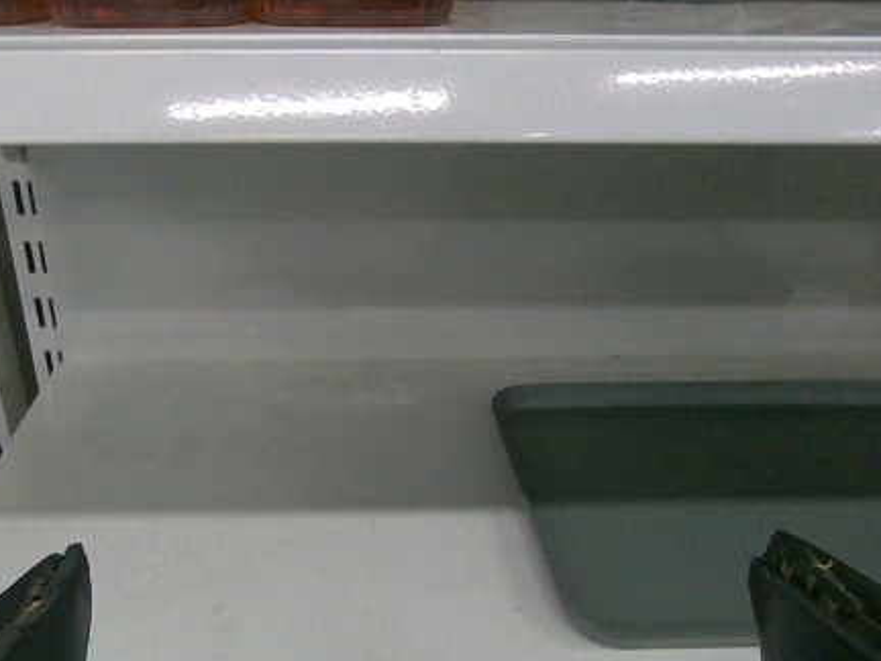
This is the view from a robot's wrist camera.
Relative to the gripper, how far over to the left or right is the tray near <618, 525>, in m? Roughly is fine.

right 0.16 meters

How far must I push the gripper forward so the fingertips line up with the tray near <618, 525>, in m? Roughly is fine.

0.32 meters

